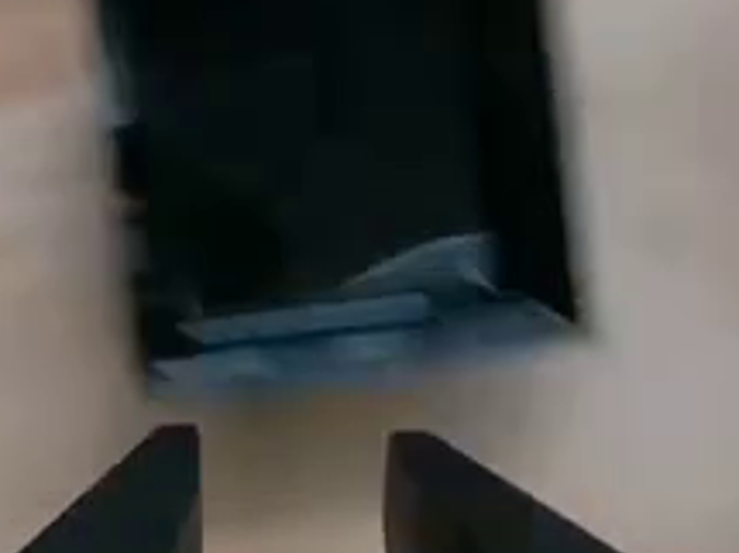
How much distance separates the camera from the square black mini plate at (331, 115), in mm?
Approx. 160 mm.
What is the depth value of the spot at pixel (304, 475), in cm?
Approx. 16.5 cm.
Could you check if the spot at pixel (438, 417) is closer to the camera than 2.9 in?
No.
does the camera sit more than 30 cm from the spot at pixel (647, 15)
No.
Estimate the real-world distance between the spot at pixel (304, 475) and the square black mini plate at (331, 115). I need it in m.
Approx. 0.053 m.
